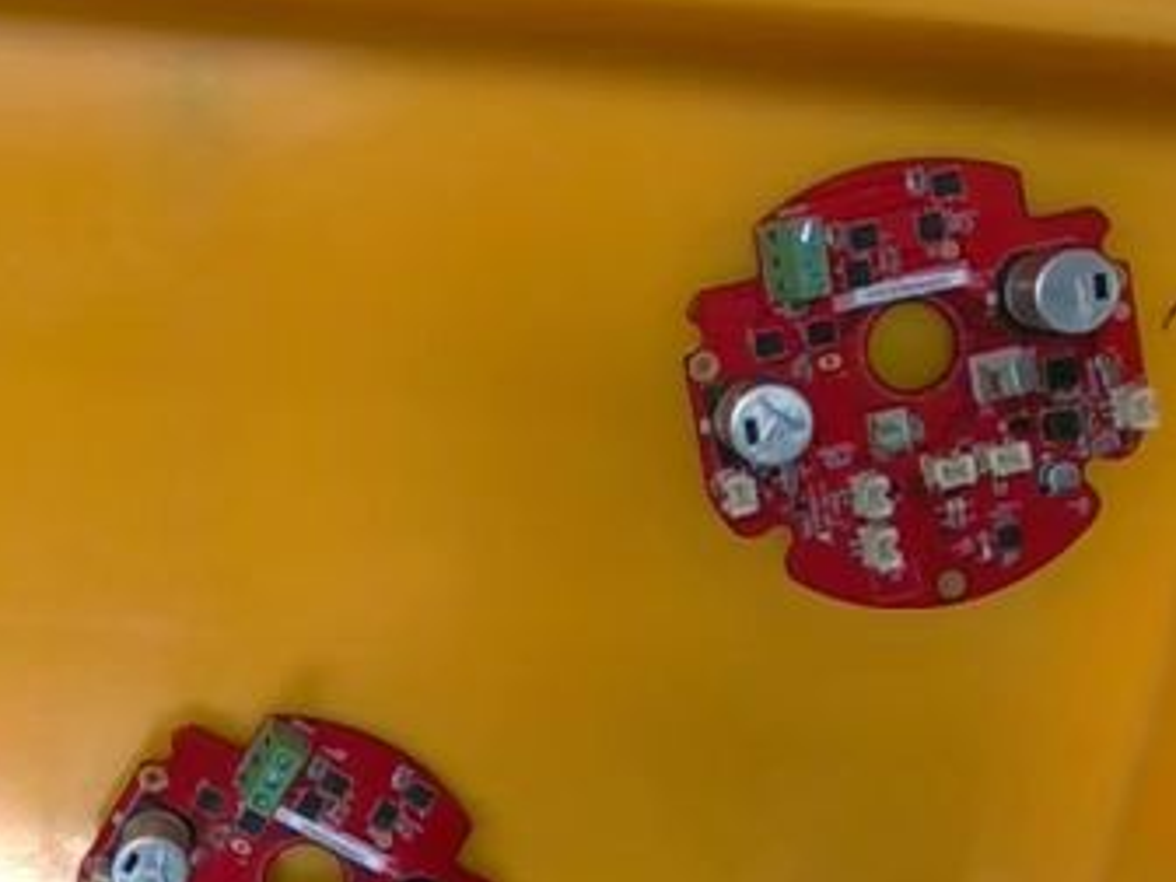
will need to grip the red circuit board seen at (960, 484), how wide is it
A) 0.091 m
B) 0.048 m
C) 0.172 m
A
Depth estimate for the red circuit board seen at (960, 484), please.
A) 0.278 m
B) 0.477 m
A
